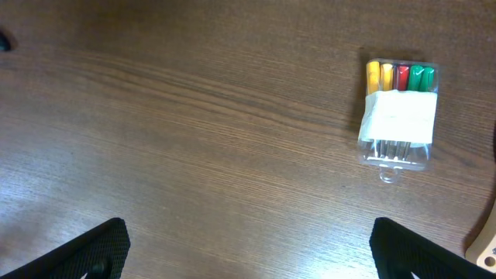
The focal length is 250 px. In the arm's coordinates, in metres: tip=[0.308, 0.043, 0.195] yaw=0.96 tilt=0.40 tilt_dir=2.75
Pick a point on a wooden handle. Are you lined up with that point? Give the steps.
Wooden handle: pixel (481, 251)
Going straight down, the gripper lands at: (262, 162)
Gap right in the image ≈ 0.235 m
Gap up in the image ≈ -0.090 m
Image right, in the arm's axes = (cos(yaw), sin(yaw)) = (cos(0.96), sin(0.96)) = (0.574, 0.819)
Image up, in the arm's axes = (-sin(yaw), cos(yaw)) = (-0.819, 0.574)
Move = gap right × image right + gap up × image up = 0.235 × (0.574, 0.819) + (-0.090) × (-0.819, 0.574) = (0.209, 0.141) m
Goal = tip + move = (0.308, 0.043) + (0.209, 0.141) = (0.517, 0.184) m
Length of the move = √(0.209² + 0.141²) = 0.252 m
Lined up (within 0.02 m)? 0.252 ≥ 0.02, so no
